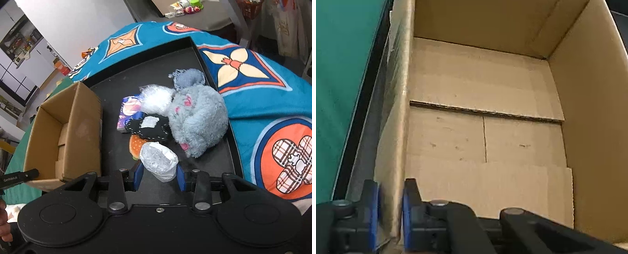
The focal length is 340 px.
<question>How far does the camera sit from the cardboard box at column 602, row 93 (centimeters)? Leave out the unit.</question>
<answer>23.0</answer>
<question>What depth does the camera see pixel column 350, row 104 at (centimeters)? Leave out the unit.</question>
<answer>27.0</answer>
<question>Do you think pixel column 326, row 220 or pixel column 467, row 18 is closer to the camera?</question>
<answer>pixel column 326, row 220</answer>
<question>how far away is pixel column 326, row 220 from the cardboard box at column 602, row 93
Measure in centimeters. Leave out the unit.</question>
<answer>20.2</answer>
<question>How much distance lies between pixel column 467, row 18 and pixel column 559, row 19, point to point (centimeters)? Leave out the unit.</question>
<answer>7.7</answer>
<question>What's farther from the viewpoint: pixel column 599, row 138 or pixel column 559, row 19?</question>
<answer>pixel column 559, row 19</answer>
